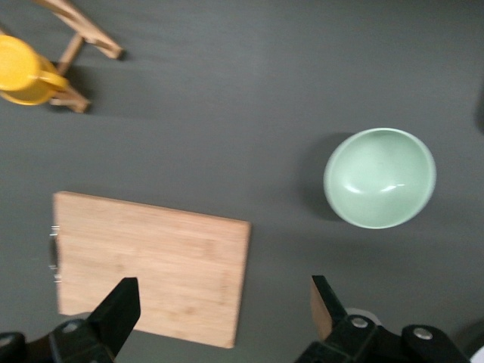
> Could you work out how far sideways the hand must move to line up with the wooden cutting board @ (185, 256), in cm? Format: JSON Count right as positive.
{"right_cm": -8.7}
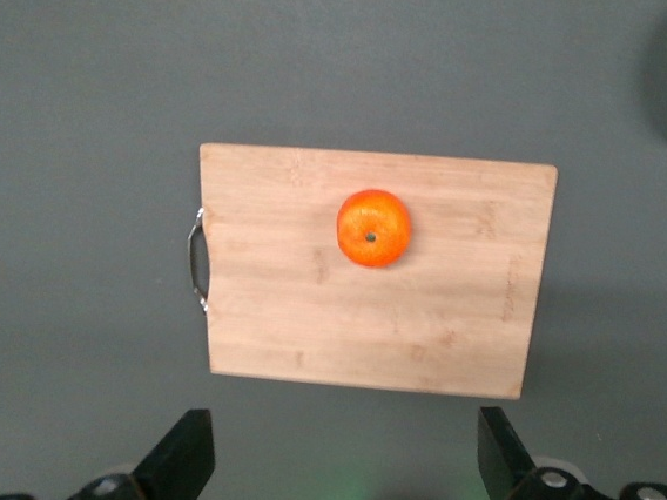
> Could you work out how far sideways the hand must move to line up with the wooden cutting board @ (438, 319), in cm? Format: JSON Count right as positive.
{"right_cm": 7.3}
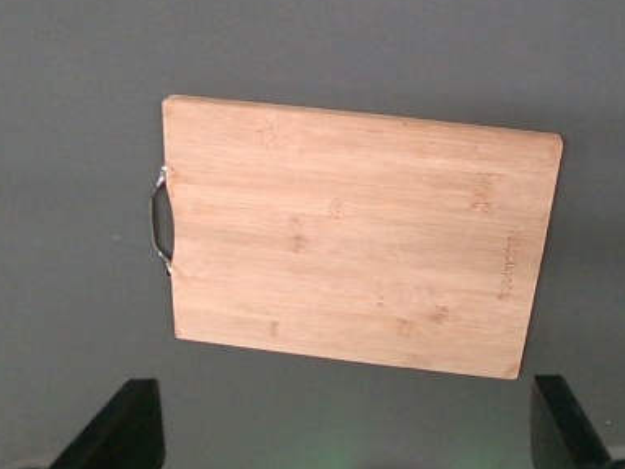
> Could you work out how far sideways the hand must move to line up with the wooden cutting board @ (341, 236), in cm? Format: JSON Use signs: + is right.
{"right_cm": -3.1}
